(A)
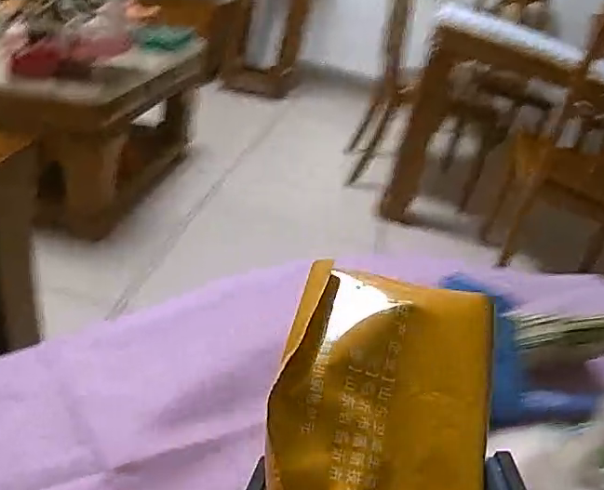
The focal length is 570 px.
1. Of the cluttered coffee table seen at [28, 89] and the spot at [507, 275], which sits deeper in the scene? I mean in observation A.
The cluttered coffee table seen at [28, 89] sits farther back.
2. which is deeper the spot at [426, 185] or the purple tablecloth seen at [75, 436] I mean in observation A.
The spot at [426, 185] lies farther out.
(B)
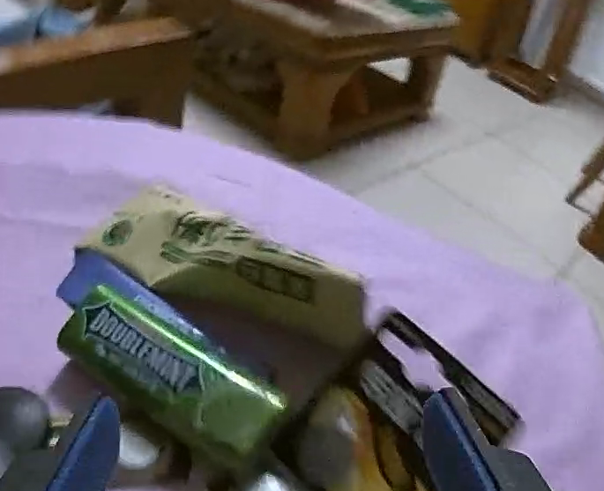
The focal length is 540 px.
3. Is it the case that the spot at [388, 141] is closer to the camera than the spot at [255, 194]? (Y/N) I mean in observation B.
N
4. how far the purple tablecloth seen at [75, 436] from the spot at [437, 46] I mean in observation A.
Somewhere around 6.1 feet.
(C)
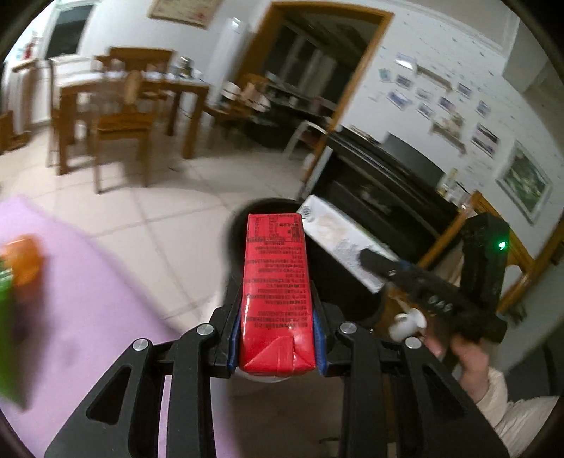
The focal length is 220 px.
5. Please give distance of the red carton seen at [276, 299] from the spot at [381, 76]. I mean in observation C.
About 8.4 feet.
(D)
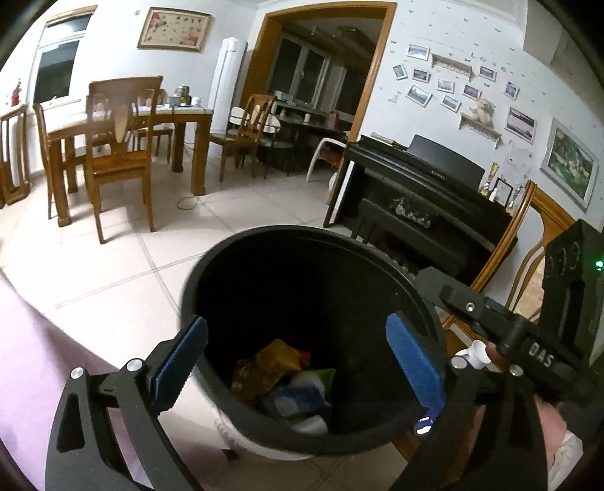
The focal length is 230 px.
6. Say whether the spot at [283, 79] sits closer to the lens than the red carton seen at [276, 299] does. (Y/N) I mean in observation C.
N
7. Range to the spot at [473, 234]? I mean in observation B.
Approximately 5.5 feet.
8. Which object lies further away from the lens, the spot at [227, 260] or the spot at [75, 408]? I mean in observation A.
The spot at [227, 260] is the more distant one.
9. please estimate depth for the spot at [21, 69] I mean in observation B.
Estimated at 2.4 feet.
